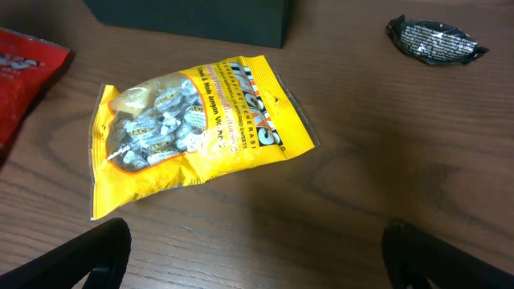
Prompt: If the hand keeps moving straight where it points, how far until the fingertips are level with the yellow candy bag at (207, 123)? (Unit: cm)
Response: 10.5 cm

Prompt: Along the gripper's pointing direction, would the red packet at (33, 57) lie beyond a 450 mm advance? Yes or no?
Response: no

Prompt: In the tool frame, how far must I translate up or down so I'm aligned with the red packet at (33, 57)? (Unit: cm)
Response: 4.4 cm up

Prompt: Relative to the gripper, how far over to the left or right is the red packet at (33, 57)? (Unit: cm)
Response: 21.3 cm left

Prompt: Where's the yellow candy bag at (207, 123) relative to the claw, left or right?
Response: left

